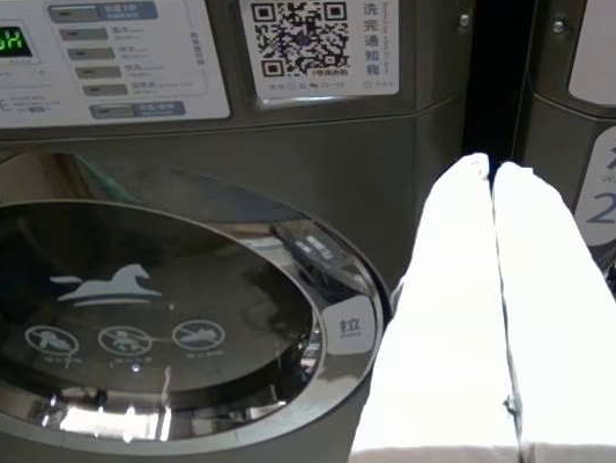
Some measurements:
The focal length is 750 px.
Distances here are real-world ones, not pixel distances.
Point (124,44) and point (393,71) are 18.0 centimeters apart.
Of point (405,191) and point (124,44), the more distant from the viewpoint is point (405,191).
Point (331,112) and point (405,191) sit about 11.5 centimeters from each other.
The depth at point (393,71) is 53.5 centimeters.
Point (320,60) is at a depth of 52.7 centimeters.
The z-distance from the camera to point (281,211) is 66.0 centimeters.
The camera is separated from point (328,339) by 82.0 centimeters.
